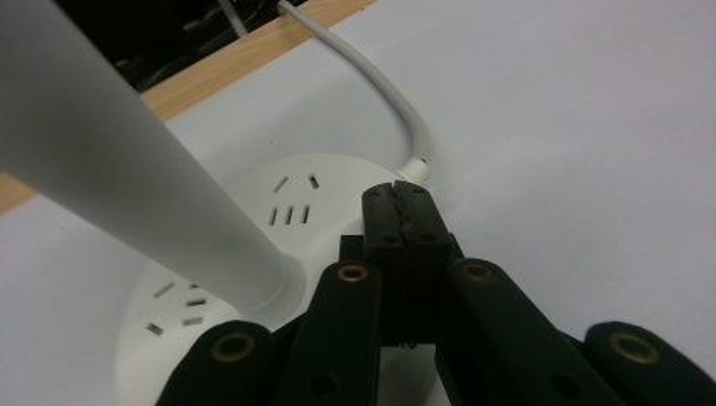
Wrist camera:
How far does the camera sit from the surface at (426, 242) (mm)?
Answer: 78
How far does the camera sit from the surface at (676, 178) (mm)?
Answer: 132
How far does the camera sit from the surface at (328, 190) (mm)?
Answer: 133
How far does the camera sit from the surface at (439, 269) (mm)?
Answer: 79
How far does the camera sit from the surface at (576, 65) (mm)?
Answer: 174
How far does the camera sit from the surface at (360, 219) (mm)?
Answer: 110
